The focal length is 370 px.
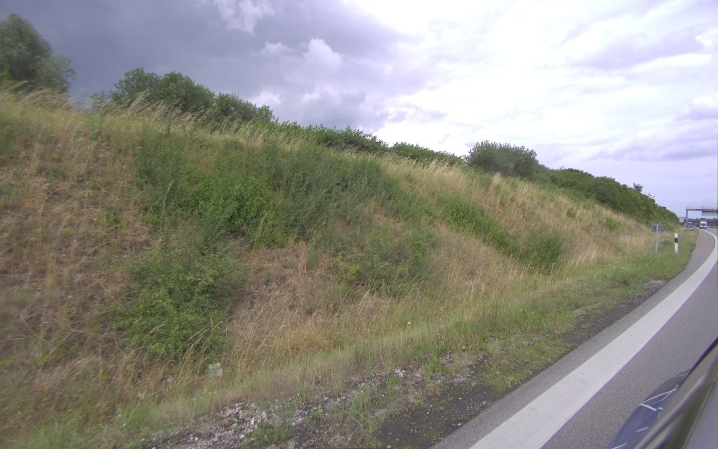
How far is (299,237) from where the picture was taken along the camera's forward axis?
27.2ft

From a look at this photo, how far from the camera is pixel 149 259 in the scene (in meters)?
5.96

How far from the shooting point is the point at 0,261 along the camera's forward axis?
16.0 feet

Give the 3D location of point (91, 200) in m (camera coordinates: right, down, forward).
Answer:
(-4.61, -0.34, 6.52)

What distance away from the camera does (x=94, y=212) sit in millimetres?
6222

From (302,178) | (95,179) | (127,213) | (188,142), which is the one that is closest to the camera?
(127,213)

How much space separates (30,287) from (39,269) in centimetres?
34

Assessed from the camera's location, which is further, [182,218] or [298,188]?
[298,188]

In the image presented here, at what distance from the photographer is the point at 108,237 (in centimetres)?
599

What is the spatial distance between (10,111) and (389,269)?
852cm

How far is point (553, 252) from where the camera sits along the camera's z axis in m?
12.9

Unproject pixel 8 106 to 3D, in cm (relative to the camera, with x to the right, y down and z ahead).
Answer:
(-727, -231, 781)

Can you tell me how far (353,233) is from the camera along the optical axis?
920 centimetres

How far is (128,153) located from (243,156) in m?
2.64

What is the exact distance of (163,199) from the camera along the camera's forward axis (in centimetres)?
678

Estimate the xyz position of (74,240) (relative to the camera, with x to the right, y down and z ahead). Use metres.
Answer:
(-4.23, 0.29, 5.63)

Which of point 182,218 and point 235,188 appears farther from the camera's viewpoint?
point 235,188

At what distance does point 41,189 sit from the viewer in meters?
6.21

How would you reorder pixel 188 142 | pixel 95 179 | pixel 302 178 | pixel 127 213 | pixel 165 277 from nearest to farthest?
1. pixel 165 277
2. pixel 127 213
3. pixel 95 179
4. pixel 188 142
5. pixel 302 178

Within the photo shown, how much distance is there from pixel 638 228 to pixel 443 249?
37.4 m

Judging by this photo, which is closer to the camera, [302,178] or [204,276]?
[204,276]

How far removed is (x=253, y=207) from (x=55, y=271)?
133 inches

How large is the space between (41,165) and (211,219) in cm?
320
